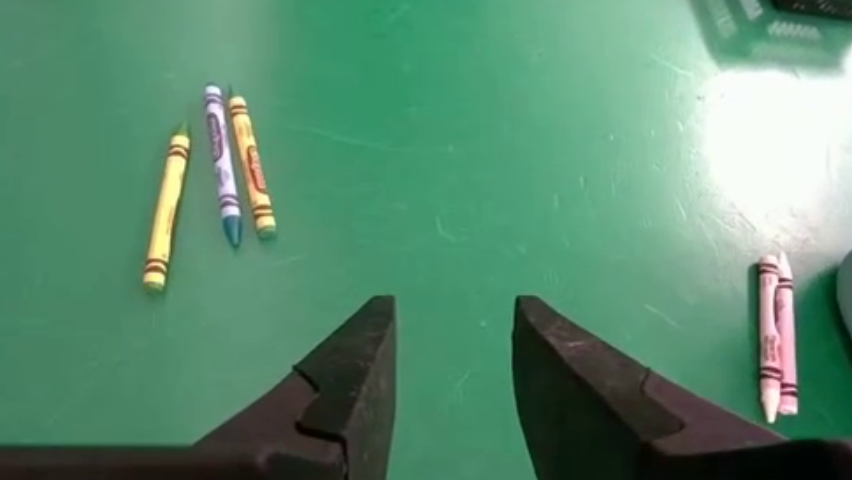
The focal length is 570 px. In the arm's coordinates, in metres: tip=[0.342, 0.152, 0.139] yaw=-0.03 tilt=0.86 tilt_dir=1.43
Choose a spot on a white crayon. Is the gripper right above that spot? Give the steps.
White crayon: at (768, 264)
Spot straight below the gripper: (391, 441)
Gap right in the image: about 0.204 m
Gap up in the image: about 0.095 m
Image right, in the arm's axes = (cos(yaw), sin(yaw)) = (cos(-0.03), sin(-0.03)) = (1.000, -0.030)
Image up, in the arm's axes = (-sin(yaw), cos(yaw)) = (0.030, 1.000)
Move = gap right * image right + gap up * image up = 0.204 * (1.000, -0.030) + 0.095 * (0.030, 1.000) = (0.207, 0.089) m
Target = tip + move = (0.342, 0.152) + (0.207, 0.089) = (0.549, 0.241) m
Length of the move = sqrt(0.207^2 + 0.089^2) = 0.225 m
Lined up (within 0.02 m)? 0.225 >= 0.02, so no
